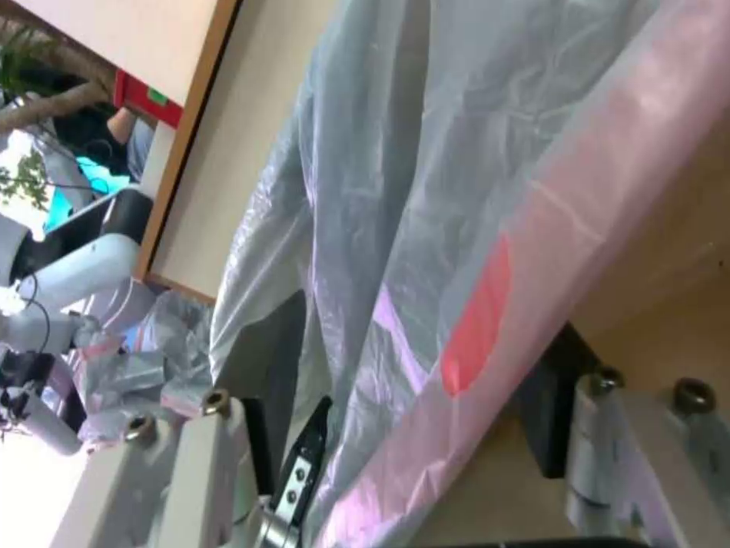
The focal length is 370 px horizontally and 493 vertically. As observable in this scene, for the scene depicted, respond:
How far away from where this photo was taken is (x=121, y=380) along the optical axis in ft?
3.236

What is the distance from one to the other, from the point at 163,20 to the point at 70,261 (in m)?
0.935

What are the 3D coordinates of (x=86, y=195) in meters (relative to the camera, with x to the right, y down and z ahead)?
(-1.161, -0.245, 1.543)

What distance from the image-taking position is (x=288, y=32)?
1.070ft

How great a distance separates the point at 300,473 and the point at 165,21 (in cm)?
63.3

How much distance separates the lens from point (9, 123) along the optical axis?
1024 mm

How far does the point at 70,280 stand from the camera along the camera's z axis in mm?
1224

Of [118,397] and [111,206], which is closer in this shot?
[118,397]

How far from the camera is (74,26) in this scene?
0.606 metres

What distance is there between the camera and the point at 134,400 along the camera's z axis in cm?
97.5

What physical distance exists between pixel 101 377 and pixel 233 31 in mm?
946

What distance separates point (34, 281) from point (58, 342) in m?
0.164

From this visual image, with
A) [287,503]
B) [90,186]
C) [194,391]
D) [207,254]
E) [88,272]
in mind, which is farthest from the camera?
[90,186]

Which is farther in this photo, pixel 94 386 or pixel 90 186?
pixel 90 186

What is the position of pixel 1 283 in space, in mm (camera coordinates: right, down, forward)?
(-1151, 22, 1170)

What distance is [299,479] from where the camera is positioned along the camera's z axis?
219mm

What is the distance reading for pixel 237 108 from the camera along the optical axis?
362mm
